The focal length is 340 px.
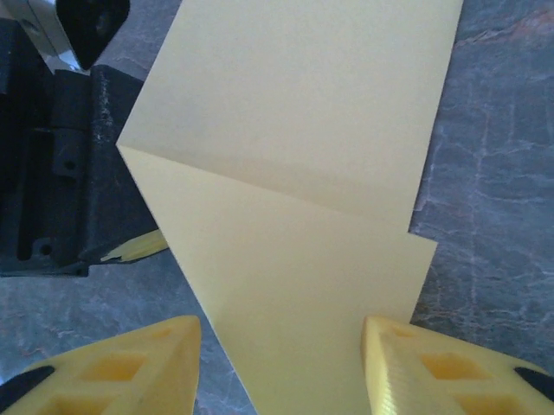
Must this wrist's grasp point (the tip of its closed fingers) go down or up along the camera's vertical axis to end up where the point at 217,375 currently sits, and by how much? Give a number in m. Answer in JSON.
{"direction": "down", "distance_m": 0.036}

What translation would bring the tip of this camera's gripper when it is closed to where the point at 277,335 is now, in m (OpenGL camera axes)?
(-0.001, -0.008, -0.019)

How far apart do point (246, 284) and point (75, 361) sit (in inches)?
2.25

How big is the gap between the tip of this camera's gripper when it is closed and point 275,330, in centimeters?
2.1

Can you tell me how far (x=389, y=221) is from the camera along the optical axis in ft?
0.399

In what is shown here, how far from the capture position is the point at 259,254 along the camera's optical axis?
0.117 metres

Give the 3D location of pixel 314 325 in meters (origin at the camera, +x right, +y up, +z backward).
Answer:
(0.011, -0.040, -0.112)

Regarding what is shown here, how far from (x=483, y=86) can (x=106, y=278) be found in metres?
0.201

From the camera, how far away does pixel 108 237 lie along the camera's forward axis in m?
0.099

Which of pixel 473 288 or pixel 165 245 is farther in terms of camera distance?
pixel 165 245

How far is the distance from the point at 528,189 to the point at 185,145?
0.376ft

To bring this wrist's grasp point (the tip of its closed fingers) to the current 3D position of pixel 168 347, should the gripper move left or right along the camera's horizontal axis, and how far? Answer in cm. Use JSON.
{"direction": "left", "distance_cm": 2.4}

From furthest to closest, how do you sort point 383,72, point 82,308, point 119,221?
point 82,308, point 383,72, point 119,221

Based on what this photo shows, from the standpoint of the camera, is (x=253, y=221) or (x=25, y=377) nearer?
(x=25, y=377)

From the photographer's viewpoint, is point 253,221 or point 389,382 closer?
point 389,382

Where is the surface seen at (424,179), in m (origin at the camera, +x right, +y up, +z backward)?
(0.052, 0.009, -0.121)

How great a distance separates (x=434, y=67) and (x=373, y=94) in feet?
0.081

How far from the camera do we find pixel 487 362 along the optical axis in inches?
2.56

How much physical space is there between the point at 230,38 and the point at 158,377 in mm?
133

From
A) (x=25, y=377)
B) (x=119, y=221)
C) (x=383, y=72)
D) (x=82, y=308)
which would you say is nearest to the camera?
(x=25, y=377)

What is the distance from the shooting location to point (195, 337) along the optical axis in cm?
8.9

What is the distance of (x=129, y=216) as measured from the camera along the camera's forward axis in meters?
0.104

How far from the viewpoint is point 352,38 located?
0.465ft

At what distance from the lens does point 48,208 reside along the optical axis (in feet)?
0.335

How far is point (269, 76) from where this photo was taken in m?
0.141

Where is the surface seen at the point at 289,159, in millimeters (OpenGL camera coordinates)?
(4, 18, -132)
